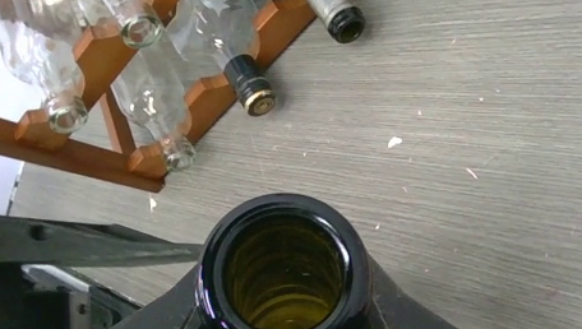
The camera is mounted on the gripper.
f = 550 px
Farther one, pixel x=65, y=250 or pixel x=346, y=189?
That's pixel x=346, y=189.

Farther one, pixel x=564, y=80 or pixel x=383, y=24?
That's pixel x=383, y=24.

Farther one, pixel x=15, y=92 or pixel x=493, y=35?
That's pixel x=15, y=92.

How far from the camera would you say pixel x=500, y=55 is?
Around 14.4 inches.

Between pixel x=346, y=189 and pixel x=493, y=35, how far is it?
The distance is about 5.9 inches.

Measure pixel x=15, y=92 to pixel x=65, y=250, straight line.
My estimate is 27.4 inches.

